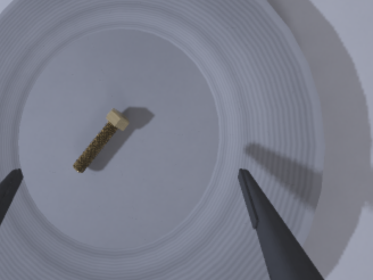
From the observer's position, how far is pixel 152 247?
17.3cm

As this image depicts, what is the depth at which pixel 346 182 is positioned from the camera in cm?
16.2

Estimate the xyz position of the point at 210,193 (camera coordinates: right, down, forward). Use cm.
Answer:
(1.2, 2.7, 16.8)

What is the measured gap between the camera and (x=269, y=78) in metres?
0.16

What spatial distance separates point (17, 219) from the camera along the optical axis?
18.6 centimetres

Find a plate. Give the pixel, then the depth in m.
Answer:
[159,180], 0.175 m

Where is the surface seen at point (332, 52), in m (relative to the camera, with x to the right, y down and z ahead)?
(0.077, -0.048, 0.164)

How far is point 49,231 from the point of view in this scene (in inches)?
7.27

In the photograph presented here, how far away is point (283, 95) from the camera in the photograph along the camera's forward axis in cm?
15.5

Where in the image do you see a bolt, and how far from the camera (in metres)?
[101,139], 0.173 metres

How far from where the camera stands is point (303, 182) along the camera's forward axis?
0.15m

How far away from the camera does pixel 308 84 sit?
15.1 cm
